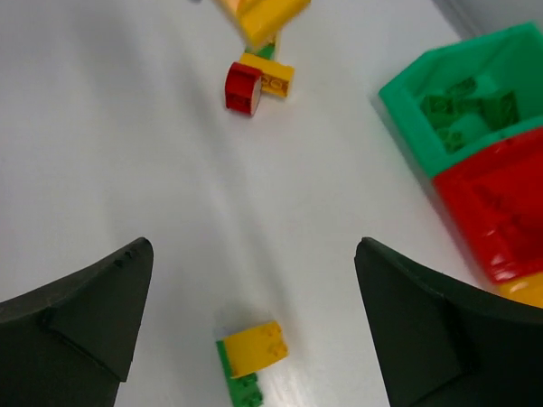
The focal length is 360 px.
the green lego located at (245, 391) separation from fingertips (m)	0.21
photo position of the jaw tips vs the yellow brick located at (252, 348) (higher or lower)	higher
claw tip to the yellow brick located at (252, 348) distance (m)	0.17
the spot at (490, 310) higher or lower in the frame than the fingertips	lower
